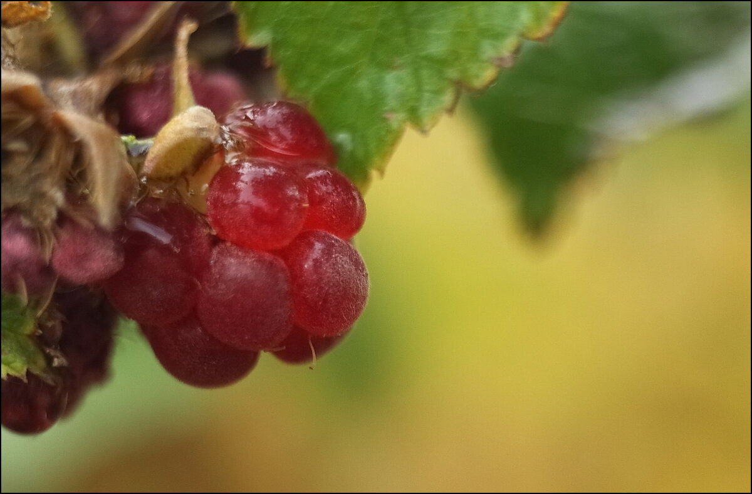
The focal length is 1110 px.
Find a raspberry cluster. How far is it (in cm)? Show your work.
Position in the image: (247, 255)
Edges: (165, 368), (328, 142)
Size in pixels = sqrt((328 - 165)**2 + (368 - 142)**2) = 279 px
Real size ~ 1.2 cm
Depth = focal length * real size / size in pixels = 1110 * 1.2 / 279 = 4.8 cm
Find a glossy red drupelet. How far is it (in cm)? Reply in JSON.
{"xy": [277, 133], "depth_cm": 5.1}
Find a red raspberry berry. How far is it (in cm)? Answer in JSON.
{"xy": [198, 355], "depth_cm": 4.9}
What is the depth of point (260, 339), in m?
0.05
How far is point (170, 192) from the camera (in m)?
0.05
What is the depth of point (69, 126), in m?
0.05
